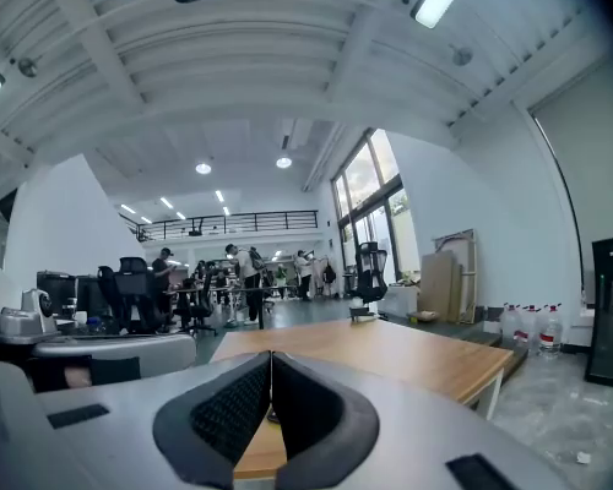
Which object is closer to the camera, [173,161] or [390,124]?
[390,124]

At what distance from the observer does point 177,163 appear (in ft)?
15.91

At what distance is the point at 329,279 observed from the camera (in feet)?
19.21

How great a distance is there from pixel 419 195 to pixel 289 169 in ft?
16.24

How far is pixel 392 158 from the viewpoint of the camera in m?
3.92

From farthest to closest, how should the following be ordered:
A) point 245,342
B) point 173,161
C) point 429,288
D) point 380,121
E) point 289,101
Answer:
1. point 173,161
2. point 429,288
3. point 380,121
4. point 289,101
5. point 245,342

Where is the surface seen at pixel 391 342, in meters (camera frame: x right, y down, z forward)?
(0.393, 0.420, 0.743)

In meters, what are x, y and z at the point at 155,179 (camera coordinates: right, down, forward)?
(-5.097, -2.439, 4.988)

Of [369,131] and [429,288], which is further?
[369,131]

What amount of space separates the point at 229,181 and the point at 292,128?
282.4 cm

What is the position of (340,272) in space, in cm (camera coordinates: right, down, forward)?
(111.4, 88.8, 606.0)

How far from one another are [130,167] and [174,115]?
17.301 ft

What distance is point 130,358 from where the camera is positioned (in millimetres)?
59

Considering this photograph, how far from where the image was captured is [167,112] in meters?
1.19

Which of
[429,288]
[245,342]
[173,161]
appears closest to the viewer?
[245,342]

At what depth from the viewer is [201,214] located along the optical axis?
238.98 inches

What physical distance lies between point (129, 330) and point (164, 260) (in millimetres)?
2150

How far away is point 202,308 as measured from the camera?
2306 mm

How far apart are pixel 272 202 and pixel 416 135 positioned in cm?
535.9

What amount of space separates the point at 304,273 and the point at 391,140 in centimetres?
438.3

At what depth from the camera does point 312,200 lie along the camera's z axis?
7181 mm

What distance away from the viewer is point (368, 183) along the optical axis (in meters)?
4.87

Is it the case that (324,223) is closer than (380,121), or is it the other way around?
(380,121)
